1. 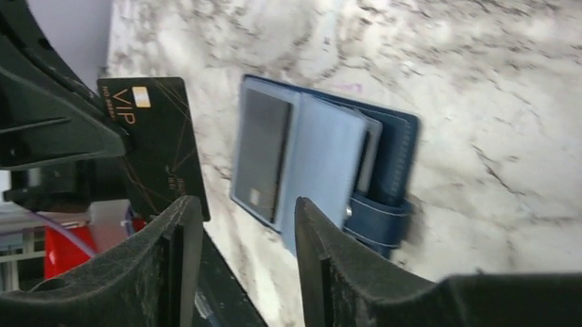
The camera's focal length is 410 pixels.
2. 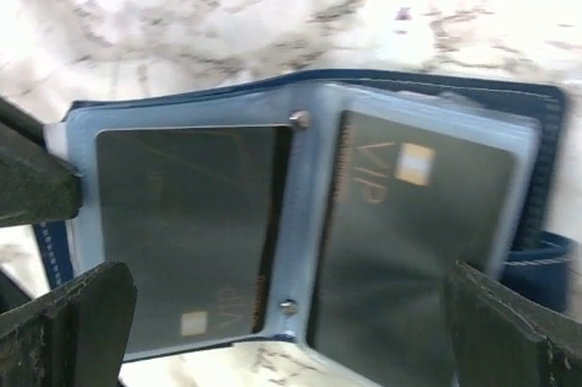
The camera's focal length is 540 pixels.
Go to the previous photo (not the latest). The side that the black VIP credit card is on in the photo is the left.
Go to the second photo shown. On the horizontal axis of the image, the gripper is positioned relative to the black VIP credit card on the right.
